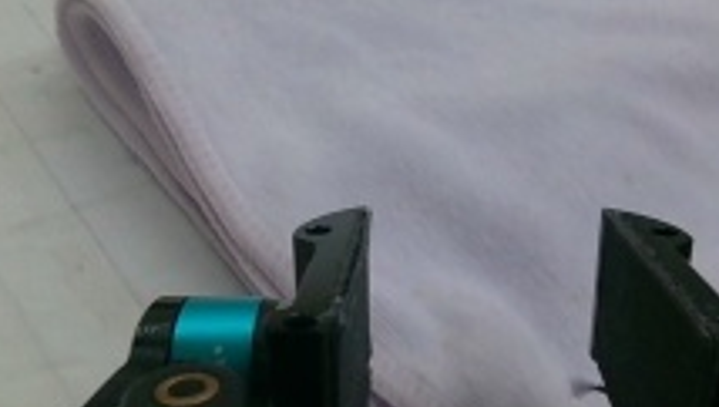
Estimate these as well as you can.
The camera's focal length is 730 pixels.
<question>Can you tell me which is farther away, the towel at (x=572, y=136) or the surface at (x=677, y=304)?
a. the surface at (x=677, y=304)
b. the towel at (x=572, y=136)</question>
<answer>b</answer>
